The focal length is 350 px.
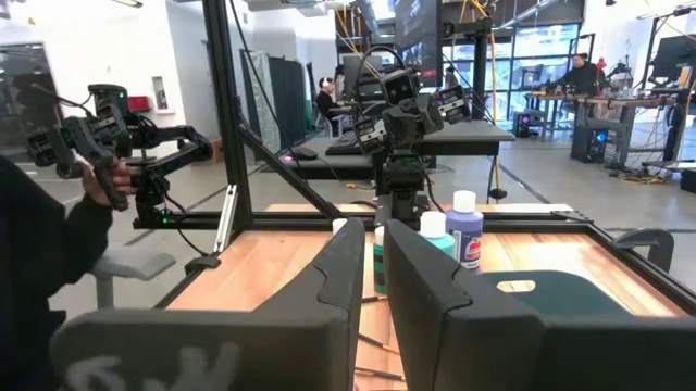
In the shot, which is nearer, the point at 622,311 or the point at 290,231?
the point at 622,311

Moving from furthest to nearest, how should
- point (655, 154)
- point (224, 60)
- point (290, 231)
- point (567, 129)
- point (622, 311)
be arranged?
1. point (567, 129)
2. point (655, 154)
3. point (290, 231)
4. point (224, 60)
5. point (622, 311)

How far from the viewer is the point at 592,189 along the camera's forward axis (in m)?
3.603

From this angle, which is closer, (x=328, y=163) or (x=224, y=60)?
(x=224, y=60)

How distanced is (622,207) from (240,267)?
3597mm

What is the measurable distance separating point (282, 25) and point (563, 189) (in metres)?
4.559

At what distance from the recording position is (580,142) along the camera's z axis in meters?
4.689

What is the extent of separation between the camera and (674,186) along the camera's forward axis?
141.10 inches

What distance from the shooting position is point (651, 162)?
381.8 centimetres

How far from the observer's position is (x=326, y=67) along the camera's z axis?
553.6 centimetres

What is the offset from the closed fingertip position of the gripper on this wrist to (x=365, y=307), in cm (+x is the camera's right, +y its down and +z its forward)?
(1.9, 14.0, 39.6)

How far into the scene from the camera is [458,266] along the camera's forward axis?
75mm

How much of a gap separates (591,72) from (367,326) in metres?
5.316

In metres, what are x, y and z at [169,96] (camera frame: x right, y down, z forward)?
(-2.243, -1.292, 4.462)

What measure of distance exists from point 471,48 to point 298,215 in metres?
1.106

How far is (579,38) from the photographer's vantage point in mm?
4618

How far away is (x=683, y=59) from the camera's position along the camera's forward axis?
3396 mm

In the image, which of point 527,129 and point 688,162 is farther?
point 527,129

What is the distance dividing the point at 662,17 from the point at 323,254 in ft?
18.480

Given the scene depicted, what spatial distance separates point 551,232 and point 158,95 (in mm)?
4822

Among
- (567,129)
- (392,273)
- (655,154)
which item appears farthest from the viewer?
(567,129)

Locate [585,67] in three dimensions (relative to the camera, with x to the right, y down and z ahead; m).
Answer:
(3.079, -1.662, 4.467)

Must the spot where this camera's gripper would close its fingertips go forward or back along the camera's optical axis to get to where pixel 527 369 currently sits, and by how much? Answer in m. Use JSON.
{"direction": "back", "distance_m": 0.072}

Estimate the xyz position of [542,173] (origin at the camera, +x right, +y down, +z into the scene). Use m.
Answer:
(2.406, -0.297, 4.282)

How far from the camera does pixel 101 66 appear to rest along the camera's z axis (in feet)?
13.436

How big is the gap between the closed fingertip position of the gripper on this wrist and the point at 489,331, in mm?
63

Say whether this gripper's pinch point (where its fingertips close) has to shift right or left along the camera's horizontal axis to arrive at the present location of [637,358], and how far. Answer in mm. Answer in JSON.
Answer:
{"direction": "right", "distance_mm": 18}
